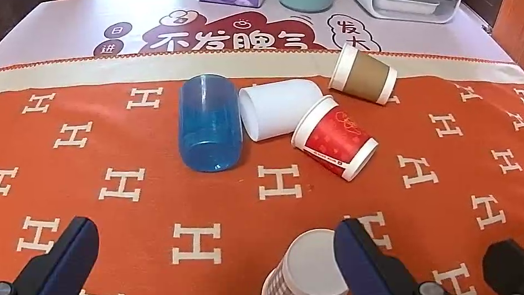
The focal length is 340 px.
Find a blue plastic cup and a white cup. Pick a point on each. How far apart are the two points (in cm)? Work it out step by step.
Blue plastic cup: pixel (209, 123), depth ≈ 36.4 cm
White cup: pixel (280, 108), depth ≈ 38.7 cm
Offset in the image plane ≈ 8.3 cm
Depth offset = 38.7 − 36.4 = 2.3 cm
Straight-line distance = √(offset in the image plane² + depth offset²) = √(8.3² + 2.3²) = 8.6 cm
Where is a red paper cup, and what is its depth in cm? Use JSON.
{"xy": [333, 137], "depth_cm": 34.5}
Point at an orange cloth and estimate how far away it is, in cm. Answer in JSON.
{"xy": [144, 220], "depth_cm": 34.3}
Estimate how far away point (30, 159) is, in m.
0.41
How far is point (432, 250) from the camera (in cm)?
29.4
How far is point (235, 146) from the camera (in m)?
0.36
